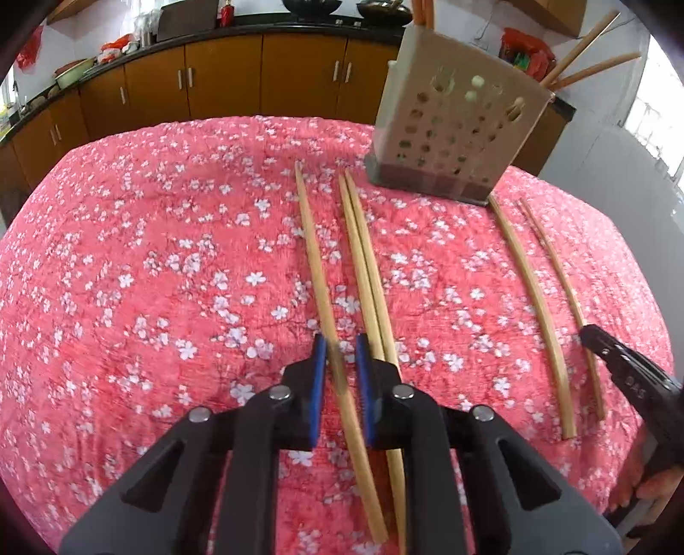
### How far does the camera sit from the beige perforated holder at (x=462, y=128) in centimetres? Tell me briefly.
Estimated at 16.6 cm.

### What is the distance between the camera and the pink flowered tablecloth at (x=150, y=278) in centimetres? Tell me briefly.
13.3 cm, roughly.

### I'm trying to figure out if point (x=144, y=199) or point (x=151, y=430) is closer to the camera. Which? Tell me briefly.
Looks like point (x=151, y=430).

